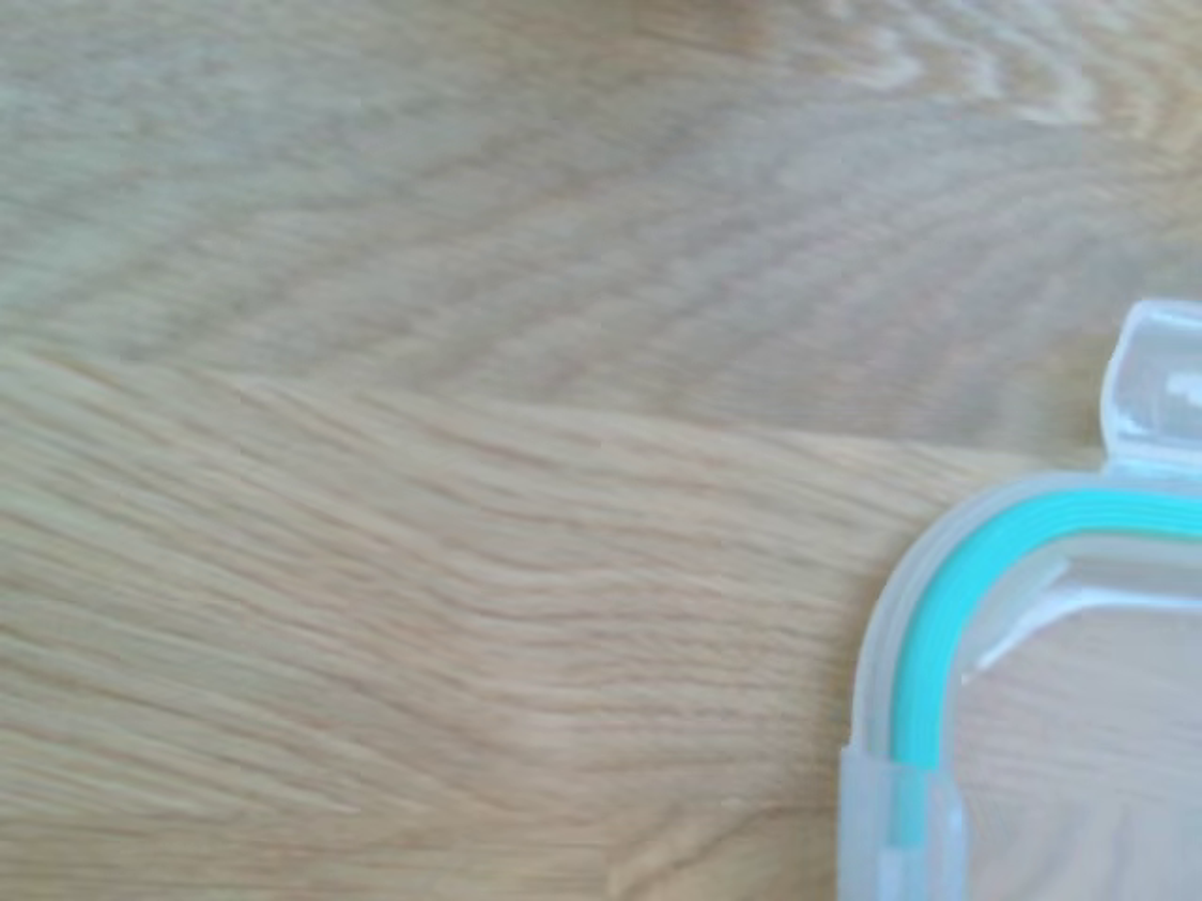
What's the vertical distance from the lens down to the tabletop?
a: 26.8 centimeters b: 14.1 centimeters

b

